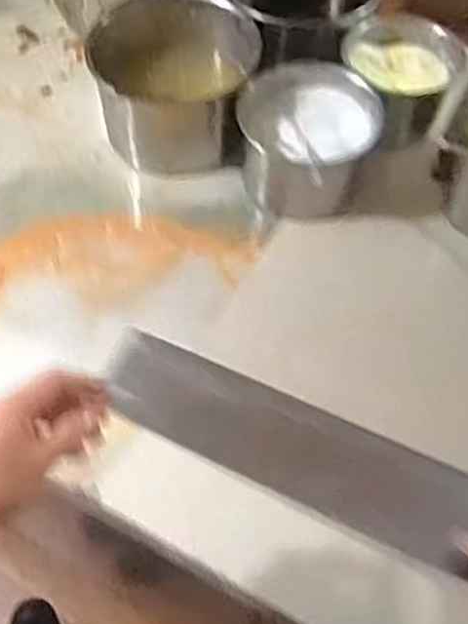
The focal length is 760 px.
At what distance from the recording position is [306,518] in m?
0.71

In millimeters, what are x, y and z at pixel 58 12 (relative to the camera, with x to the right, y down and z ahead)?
(-254, -430, 1108)

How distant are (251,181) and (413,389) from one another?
31.5 centimetres

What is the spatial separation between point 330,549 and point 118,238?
42.4 cm

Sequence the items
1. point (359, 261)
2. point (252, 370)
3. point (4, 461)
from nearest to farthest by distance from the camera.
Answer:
point (4, 461), point (252, 370), point (359, 261)

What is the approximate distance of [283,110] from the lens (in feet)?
2.96

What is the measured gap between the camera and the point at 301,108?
909mm

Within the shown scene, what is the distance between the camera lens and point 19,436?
474 millimetres

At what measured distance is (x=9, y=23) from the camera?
3.658 ft

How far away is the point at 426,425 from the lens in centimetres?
82.0

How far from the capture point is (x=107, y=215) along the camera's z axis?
0.91m

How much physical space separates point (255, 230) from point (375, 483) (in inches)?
13.42

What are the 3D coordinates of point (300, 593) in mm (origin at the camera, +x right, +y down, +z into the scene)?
(62, 259, 686)

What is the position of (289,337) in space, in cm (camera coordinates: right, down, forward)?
(6.0, 2.9, 83.7)

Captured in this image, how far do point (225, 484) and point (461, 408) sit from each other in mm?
280

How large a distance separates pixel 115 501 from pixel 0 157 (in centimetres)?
48.1

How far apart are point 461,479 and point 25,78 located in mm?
766

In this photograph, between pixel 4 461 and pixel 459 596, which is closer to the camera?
pixel 4 461

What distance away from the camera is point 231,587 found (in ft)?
2.23

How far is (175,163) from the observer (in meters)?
0.96

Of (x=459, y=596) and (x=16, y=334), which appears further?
(x=16, y=334)

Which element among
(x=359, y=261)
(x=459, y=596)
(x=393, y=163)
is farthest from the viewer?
(x=393, y=163)

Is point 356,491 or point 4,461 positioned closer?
point 4,461
